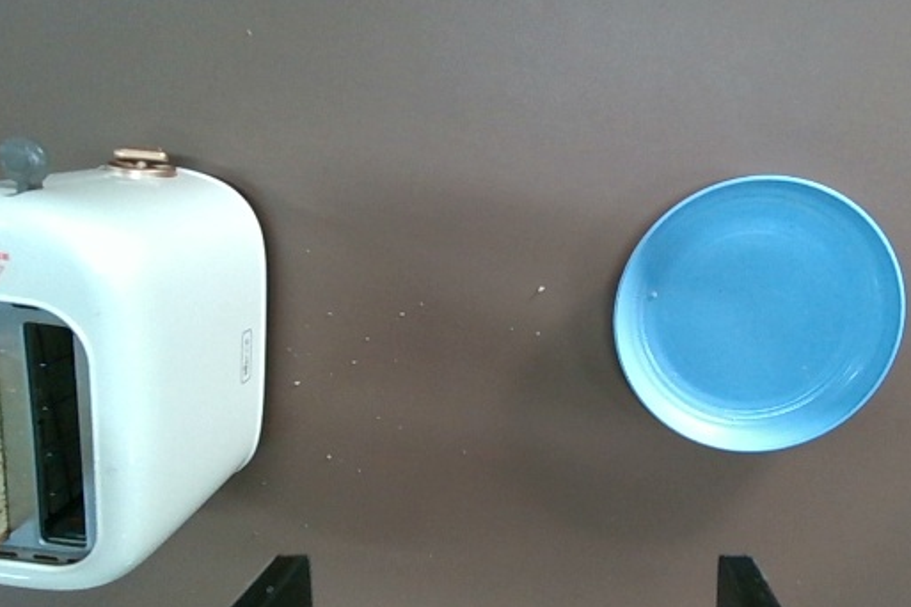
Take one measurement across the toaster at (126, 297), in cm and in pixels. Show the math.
Actual span: about 25.2 cm
Edge pixels: (126, 149), (126, 572)
Apparent span = 572 - 149 = 423 px
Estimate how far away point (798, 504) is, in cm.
53.9
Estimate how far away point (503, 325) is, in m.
0.504
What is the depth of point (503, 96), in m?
0.460
